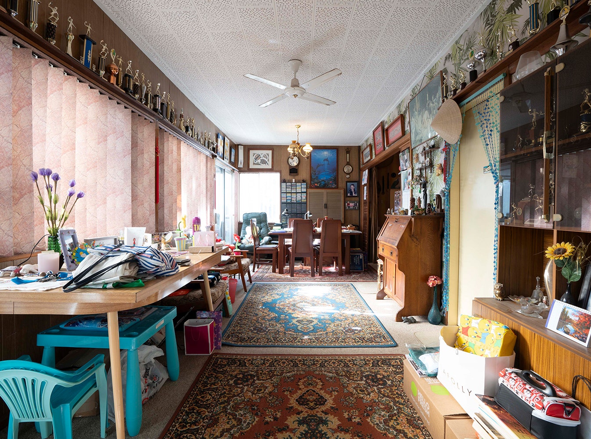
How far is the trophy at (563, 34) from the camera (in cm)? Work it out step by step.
Edge pixels: (569, 6), (555, 55)
Real size: about 26.0 cm
Size in the image = sqrt((569 - 555)^2 + (55 - 6)^2) = 51 px
Focal length: about 300 px
Depth = focal length * real size / size in the image = 300 * 26.0 / 51 = 152.9 cm
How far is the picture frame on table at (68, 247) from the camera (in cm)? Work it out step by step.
Edge pixels: (66, 228), (74, 270)
Real size: about 24.5 cm
Size in the image = sqrt((74 - 66)^2 + (270 - 228)^2) = 43 px
Depth = focal length * real size / size in the image = 300 * 24.5 / 43 = 170.9 cm
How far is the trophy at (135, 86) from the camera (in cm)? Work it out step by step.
Edge pixels: (137, 69), (135, 98)
Real size: about 28.8 cm
Size in the image = sqrt((137 - 135)^2 + (98 - 69)^2) = 29 px
Depth = focal length * real size / size in the image = 300 * 28.8 / 29 = 297.9 cm
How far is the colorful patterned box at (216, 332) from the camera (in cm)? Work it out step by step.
Edge pixels: (215, 310), (215, 348)
Real size: about 33.1 cm
Size in the image = 348 - 310 = 38 px
Depth = focal length * real size / size in the image = 300 * 33.1 / 38 = 261.3 cm
